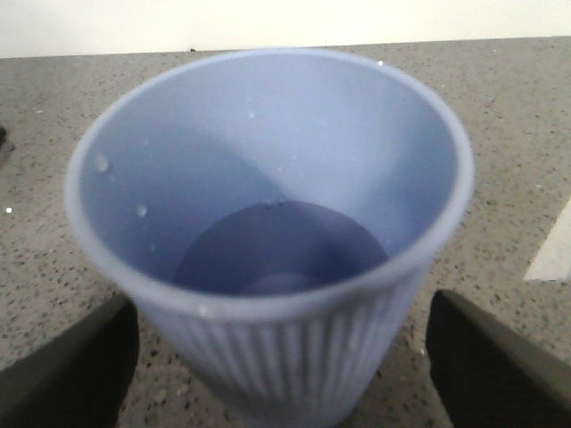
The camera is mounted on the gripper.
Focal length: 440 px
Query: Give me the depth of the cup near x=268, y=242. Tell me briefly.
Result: Roughly 157 millimetres.
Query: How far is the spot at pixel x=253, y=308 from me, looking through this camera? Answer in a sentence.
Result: The camera is 65 millimetres from the spot at pixel x=253, y=308.
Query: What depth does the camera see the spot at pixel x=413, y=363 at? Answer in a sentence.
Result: It's roughly 166 millimetres from the lens.
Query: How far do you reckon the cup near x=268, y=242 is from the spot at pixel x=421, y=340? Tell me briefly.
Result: Around 73 millimetres.
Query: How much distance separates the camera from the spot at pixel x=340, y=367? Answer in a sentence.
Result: The spot at pixel x=340, y=367 sits about 91 millimetres away.
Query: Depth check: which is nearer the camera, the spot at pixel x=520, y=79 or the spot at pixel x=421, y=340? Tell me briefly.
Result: the spot at pixel x=421, y=340
